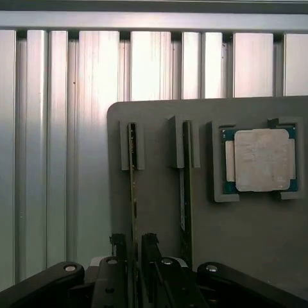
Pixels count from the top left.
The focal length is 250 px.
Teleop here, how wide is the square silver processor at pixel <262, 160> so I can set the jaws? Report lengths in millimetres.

42 millimetres, roughly.

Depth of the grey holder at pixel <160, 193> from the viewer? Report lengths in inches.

Its depth is about 7 inches.

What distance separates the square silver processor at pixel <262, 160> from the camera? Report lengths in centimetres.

That's 17 centimetres.

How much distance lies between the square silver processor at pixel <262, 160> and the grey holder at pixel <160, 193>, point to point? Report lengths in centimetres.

It comes to 7 centimetres.

